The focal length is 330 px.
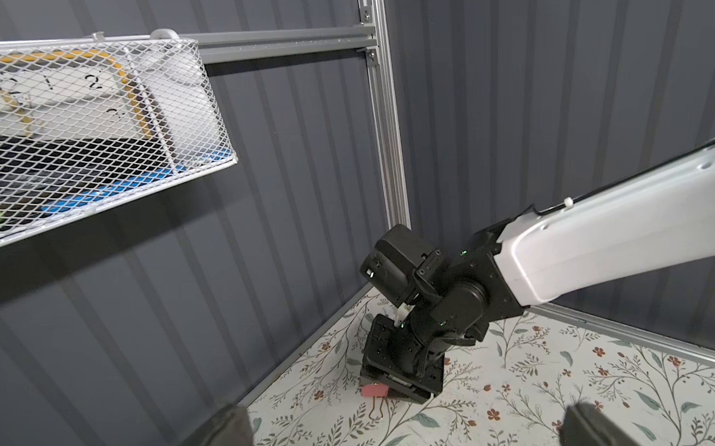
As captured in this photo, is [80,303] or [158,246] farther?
[158,246]

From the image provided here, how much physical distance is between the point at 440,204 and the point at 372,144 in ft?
0.621

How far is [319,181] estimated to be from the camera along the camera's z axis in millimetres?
618

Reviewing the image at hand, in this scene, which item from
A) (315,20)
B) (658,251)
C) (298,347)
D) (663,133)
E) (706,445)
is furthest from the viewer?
(298,347)

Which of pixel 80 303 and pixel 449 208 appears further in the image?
pixel 449 208

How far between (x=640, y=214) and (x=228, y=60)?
46.4 cm

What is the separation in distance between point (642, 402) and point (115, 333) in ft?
2.155

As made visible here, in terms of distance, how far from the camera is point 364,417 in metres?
0.459

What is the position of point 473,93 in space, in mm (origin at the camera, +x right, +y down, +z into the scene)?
(207, -215, 570)

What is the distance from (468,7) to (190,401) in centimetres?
70.0

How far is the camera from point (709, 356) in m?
0.421

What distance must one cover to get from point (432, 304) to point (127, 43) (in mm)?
335

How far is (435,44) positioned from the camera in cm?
58.2

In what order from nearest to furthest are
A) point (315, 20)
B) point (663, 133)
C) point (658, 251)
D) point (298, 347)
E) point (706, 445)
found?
1. point (658, 251)
2. point (706, 445)
3. point (663, 133)
4. point (315, 20)
5. point (298, 347)

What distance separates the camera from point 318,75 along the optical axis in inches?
22.85

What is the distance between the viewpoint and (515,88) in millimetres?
520

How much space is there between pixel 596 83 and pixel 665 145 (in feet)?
0.412

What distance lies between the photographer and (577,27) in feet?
1.429

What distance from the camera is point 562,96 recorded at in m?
0.479

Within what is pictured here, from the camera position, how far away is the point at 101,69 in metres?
0.321

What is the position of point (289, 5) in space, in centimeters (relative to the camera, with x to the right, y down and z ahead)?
(-9.6, -30.3, 52.1)

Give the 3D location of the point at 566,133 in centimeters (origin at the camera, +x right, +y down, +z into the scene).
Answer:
(33.5, -13.4, 49.2)
